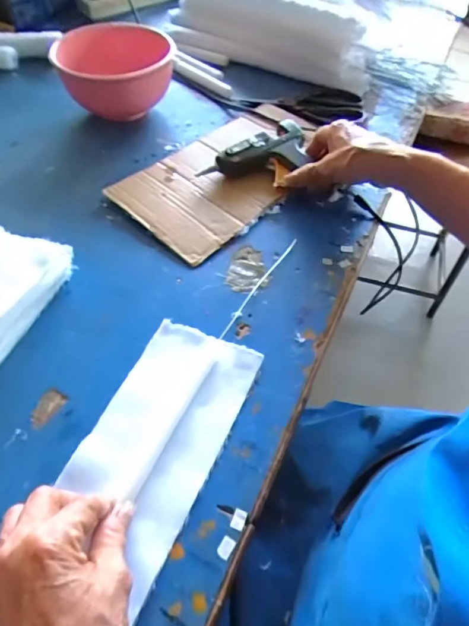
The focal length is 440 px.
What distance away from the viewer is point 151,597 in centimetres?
26.3

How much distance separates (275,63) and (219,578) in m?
0.667

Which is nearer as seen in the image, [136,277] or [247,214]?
[136,277]

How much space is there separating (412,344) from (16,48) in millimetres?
974

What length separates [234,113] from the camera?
60.0 cm

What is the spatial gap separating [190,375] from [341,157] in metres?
0.257

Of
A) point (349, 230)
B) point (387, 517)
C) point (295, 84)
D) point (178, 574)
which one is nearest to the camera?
point (387, 517)

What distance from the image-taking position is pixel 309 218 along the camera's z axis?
0.476m

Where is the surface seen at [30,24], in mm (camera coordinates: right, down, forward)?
(-342, -485, 734)

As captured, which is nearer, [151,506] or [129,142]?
[151,506]

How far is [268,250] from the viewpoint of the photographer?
1.451ft

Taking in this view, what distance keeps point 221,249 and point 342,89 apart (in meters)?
0.367

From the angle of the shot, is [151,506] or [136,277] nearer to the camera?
[151,506]

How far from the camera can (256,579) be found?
0.383 m

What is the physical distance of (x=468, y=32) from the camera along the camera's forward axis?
2.778 feet

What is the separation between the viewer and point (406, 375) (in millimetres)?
1055

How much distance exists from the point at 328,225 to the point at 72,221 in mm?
273

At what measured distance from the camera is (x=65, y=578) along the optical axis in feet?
0.679

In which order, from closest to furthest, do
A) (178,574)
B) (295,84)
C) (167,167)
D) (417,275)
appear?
1. (178,574)
2. (167,167)
3. (295,84)
4. (417,275)

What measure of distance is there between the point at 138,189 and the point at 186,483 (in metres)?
0.320

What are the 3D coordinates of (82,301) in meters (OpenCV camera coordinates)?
(-0.140, -0.011, 0.405)

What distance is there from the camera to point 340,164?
42.7 cm

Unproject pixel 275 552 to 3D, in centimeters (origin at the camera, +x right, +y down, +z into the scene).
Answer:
(3.7, 21.5, 39.3)
